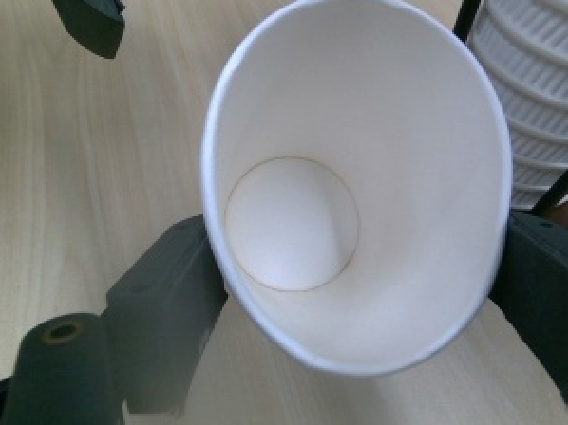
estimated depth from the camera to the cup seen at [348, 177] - 156 mm
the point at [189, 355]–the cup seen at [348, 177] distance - 99 mm
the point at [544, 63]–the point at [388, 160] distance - 63 mm
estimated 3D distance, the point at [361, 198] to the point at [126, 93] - 164 mm
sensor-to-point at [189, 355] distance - 75 mm
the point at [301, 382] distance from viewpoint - 159 mm
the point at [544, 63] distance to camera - 130 mm
